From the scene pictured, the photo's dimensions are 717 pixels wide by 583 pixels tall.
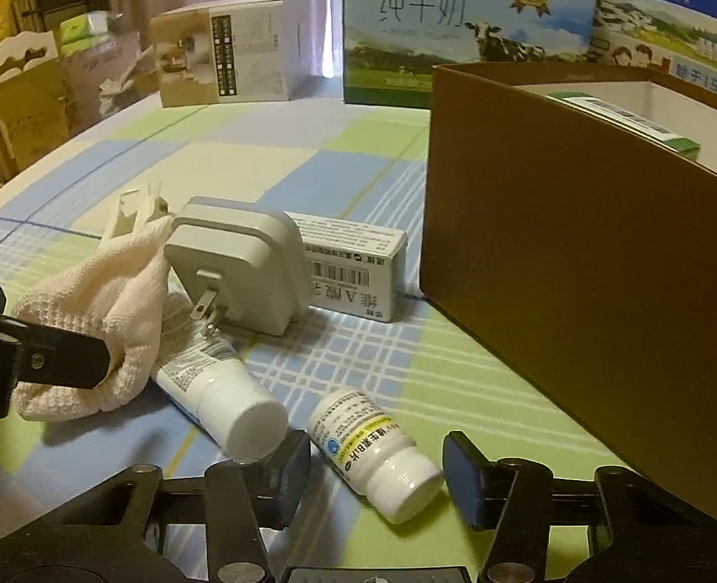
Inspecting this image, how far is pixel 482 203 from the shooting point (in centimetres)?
18.0

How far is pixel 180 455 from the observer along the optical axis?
0.166 m

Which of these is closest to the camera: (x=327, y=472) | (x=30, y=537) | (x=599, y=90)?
(x=30, y=537)

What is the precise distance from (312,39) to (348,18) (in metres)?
0.156

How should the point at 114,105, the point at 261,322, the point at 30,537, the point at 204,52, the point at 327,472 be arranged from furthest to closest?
the point at 114,105 > the point at 204,52 > the point at 261,322 > the point at 327,472 > the point at 30,537

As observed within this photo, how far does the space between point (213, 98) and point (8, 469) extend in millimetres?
505

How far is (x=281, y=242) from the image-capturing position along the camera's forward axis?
18.9cm

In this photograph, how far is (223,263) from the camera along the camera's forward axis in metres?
0.187

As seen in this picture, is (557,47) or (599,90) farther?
(557,47)

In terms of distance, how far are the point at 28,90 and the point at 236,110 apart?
89.5cm

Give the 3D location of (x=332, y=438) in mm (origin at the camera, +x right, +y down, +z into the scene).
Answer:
(-9, 49, 149)

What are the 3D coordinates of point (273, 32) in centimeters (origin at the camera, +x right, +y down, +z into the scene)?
(-10.2, -30.7, 47.8)

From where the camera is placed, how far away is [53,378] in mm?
127

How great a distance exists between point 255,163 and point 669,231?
1.116 ft

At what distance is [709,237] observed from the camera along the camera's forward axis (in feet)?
0.336

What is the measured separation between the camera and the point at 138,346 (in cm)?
17.4

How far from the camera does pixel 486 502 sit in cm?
8.9

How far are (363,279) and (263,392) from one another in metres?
0.081

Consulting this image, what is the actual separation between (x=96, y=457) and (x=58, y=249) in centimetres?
20.4

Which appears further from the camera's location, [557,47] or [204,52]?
[204,52]

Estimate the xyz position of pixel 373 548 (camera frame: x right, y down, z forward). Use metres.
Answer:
(0.004, 0.086, 0.138)

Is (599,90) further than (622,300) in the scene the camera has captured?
Yes

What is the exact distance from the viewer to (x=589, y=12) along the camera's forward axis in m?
0.384
